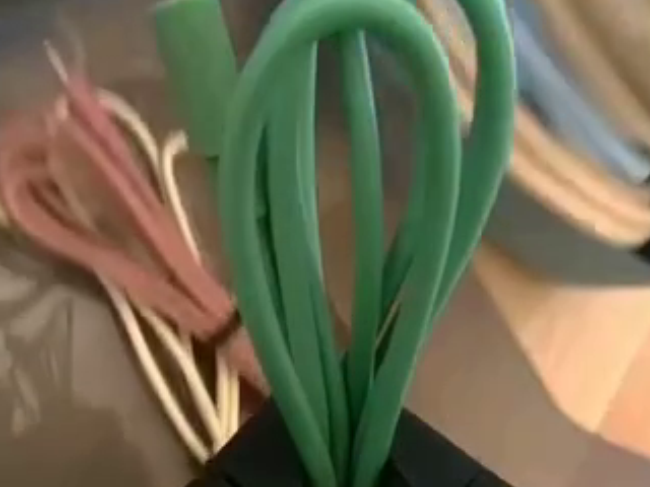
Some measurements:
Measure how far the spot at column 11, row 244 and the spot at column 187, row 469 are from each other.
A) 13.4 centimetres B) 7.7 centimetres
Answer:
B) 7.7 centimetres
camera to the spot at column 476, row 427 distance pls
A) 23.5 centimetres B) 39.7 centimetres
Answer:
A) 23.5 centimetres
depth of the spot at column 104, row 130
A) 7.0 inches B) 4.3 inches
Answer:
A) 7.0 inches
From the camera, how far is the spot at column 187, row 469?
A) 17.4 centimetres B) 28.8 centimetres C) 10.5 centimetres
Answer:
A) 17.4 centimetres
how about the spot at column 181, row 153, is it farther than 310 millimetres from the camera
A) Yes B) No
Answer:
B) No
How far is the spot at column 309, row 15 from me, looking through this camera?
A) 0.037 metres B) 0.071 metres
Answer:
B) 0.071 metres
